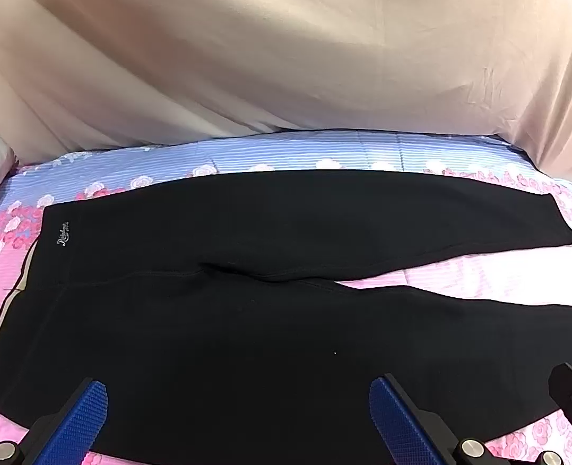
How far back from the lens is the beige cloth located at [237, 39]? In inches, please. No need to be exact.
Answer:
14 inches from the camera.
